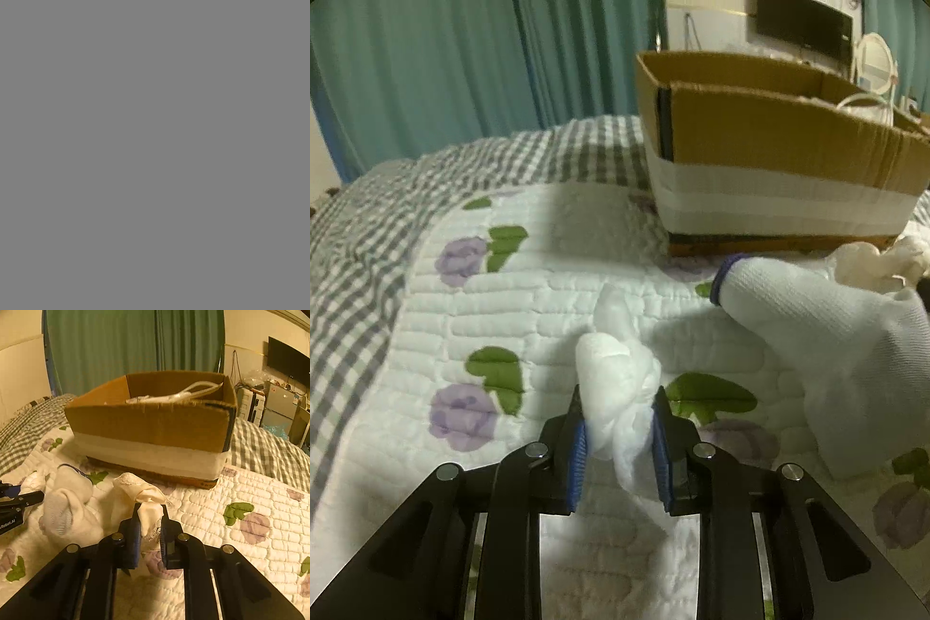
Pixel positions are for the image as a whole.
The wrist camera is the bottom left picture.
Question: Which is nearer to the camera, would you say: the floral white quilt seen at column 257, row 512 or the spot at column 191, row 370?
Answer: the floral white quilt seen at column 257, row 512

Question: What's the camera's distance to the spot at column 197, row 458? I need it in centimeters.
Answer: 14.5 centimeters

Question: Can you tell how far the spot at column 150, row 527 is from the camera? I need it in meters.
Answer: 0.105 meters

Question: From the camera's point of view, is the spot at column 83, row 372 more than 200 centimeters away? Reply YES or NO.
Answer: NO

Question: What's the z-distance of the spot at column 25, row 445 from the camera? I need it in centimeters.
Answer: 28.6 centimeters

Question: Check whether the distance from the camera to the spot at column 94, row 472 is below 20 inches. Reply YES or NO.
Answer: YES

